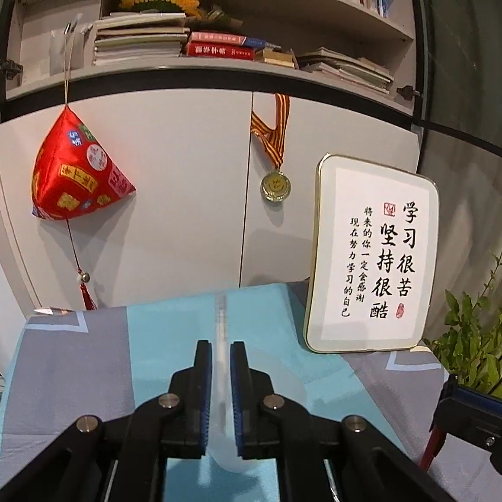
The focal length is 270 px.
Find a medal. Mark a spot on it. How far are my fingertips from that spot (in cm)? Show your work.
Where the fingertips would meet: at (222, 351), depth: about 13.1 cm
Medal: at (275, 184), depth: about 52.1 cm
Ahead = object depth - fingertip depth = 52.1 - 13.1 = 39.0 cm
Right of the fingertips: about 11.0 cm
Down from the fingertips: about -23.9 cm
Distance = sqrt(ahead^2 + right^2 + down^2) = sqrt(39.0^2 + 11.0^2 + (-23.9)^2) = 47.0 cm
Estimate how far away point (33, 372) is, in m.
0.254
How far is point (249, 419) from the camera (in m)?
0.072
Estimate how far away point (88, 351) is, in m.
0.296
